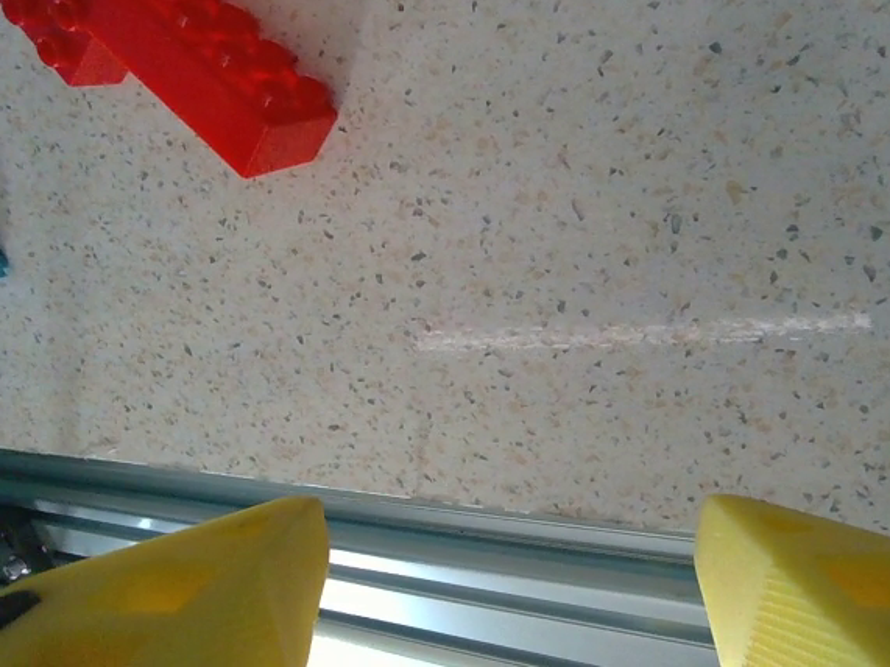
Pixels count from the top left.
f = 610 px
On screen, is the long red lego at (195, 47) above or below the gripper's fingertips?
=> In the shot, the long red lego at (195, 47) is above the gripper's fingertips.
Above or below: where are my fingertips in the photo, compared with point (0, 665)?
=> The fingertips appear above point (0, 665) in the photo.
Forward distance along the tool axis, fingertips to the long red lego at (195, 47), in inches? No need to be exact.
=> 4 inches along the approach axis.
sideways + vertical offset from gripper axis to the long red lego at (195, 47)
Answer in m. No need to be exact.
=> The gripper should go 0.08 metres left and 0.06 metres up.
